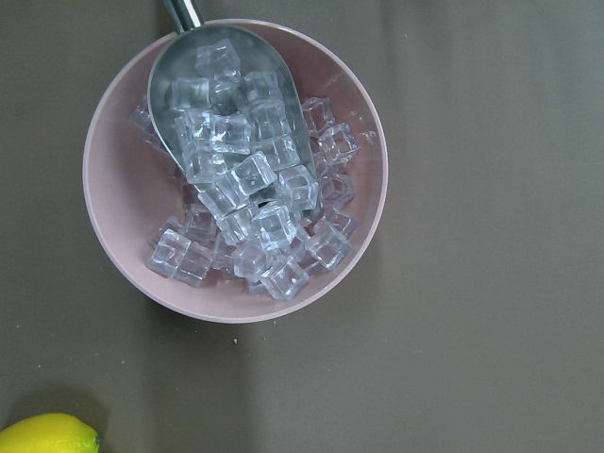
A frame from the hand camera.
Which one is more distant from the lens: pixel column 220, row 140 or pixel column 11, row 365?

Pixel column 11, row 365.

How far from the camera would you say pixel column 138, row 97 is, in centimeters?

~31.0 centimetres.

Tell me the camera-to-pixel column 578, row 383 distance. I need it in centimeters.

~37.3 centimetres.

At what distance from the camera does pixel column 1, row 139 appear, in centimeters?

~38.5 centimetres.

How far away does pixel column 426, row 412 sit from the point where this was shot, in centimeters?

~37.4 centimetres.

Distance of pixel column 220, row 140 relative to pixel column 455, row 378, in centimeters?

~27.7 centimetres.

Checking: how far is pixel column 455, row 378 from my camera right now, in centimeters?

~37.4 centimetres.

